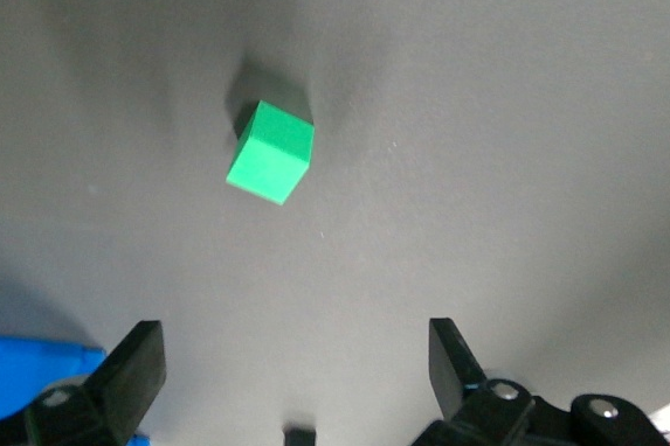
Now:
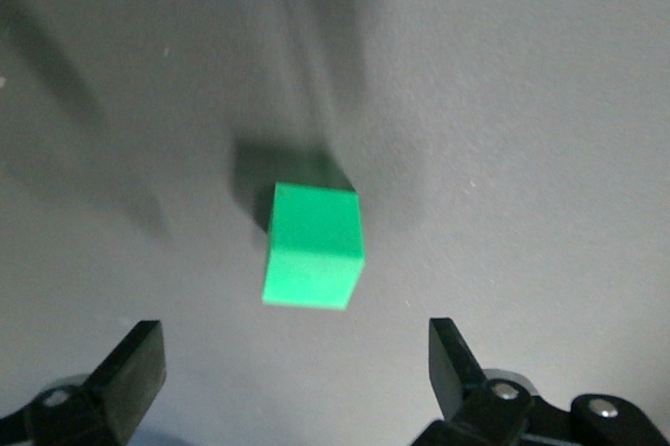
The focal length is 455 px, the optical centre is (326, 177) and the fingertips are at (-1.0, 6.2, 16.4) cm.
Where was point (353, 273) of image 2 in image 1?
[298, 175]
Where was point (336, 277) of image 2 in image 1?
[284, 173]
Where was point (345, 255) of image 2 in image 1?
[297, 157]
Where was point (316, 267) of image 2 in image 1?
[273, 160]
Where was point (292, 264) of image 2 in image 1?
[257, 153]
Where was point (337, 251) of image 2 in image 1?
[292, 153]
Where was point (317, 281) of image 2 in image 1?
[270, 172]
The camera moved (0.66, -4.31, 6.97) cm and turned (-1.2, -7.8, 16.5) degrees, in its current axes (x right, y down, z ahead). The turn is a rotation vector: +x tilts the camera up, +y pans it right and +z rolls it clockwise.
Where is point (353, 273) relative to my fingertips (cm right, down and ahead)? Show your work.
Match in image 1: (298, 175)
Lens distortion: small
With the camera's turn undone = (298, 175) rotated by (1.2, 7.8, -16.5) degrees = (358, 165)
Parallax in y = 165 - 273 = -108 px
Pixels from centre = 165 - 177 = -12 px
Depth = (focal length * move down - pixels from centre * move ahead) / parallax = (455 * (-4.31) - (-12) * 6.97) / (-108) = (-1961.05 - (-83.64)) / (-108) = -1877.41 / (-108) = 17.4 cm
Right of the camera = (x - centre x) * depth / focal length = (353 - 326) * 17.4 / 455 = 1.0 cm
Down from the camera = (y - centre y) * depth / focal length = (273 - 177) * 17.4 / 455 = 3.7 cm
Offset = (right, down, depth) - fingertips = (1.0, 3.7, 17.4) - (-1.0, 6.2, 16.4) = (2.0, -2.5, 1.0) cm
Between the fingers? no
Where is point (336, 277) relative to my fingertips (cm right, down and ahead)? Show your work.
Match in image 1: (284, 173)
Lens distortion: small
With the camera's turn undone = (284, 173) rotated by (1.2, 7.8, -16.5) degrees = (344, 167)
Parallax in y = 167 - 277 = -110 px
Pixels from centre = 167 - 177 = -10 px
Depth = (focal length * move down - pixels from centre * move ahead) / parallax = (455 * (-4.31) - (-10) * 6.97) / (-110) = (-1961.05 - (-69.7)) / (-110) = -1891.35 / (-110) = 17.2 cm
Right of the camera = (x - centre x) * depth / focal length = (336 - 326) * 17.2 / 455 = 0.4 cm
Down from the camera = (y - centre y) * depth / focal length = (277 - 177) * 17.2 / 455 = 3.8 cm
Offset = (right, down, depth) - fingertips = (0.4, 3.8, 17.2) - (-1.0, 6.2, 16.4) = (1.4, -2.4, 0.8) cm
Between the fingers? no
